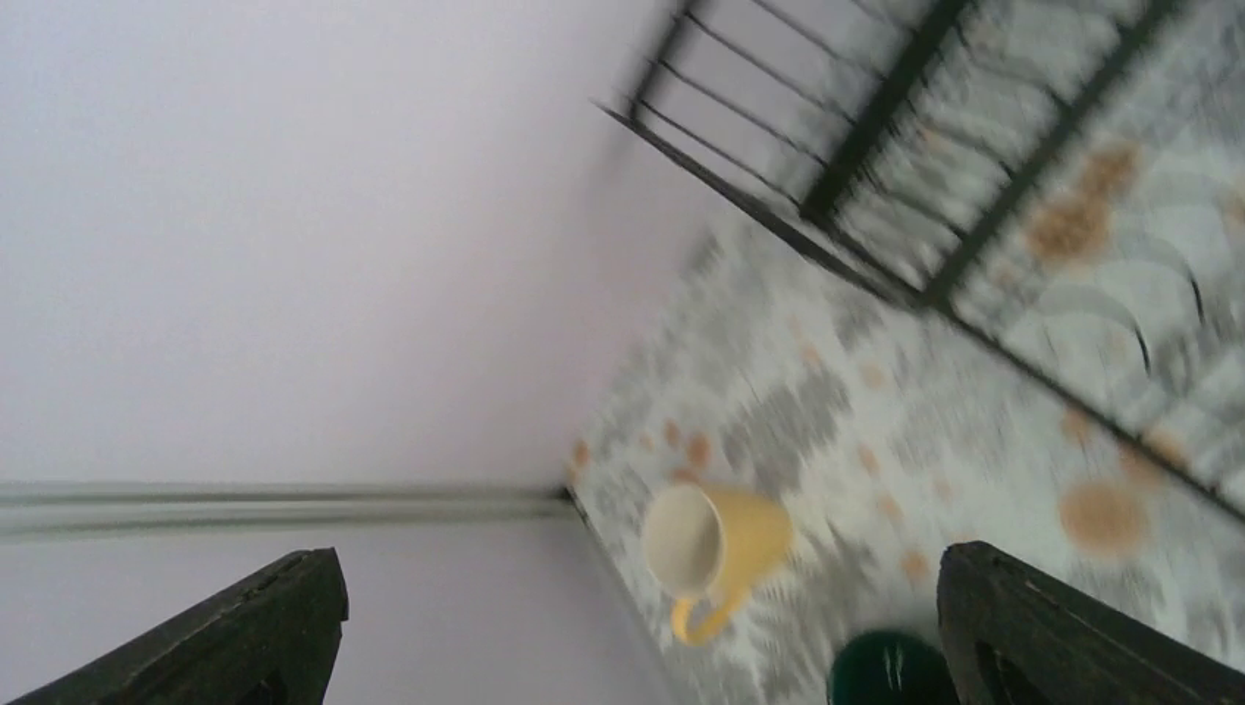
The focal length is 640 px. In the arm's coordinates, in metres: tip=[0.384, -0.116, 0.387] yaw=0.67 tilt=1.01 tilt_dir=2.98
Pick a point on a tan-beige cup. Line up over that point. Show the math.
Tan-beige cup: pixel (720, 566)
Spot straight below the gripper: (1148, 520)
Gap right in the image ~ -0.217 m
Gap up in the image ~ -0.029 m
Image right, in the arm's axes = (cos(yaw), sin(yaw)) = (cos(0.67), sin(0.67)) = (0.784, 0.621)
Image up, in the arm's axes = (-sin(yaw), cos(yaw)) = (-0.621, 0.784)
Move = gap right * image right + gap up * image up = -0.217 * (0.784, 0.621) + (-0.029) * (-0.621, 0.784) = (-0.152, -0.157) m
New position = tip + move = (0.384, -0.116) + (-0.152, -0.157) = (0.232, -0.273) m
Distance to move = sqrt((-0.152)**2 + (-0.157)**2) = 0.219 m
Lined up before moving (within 0.02 m)? 0.219 >= 0.02, so no
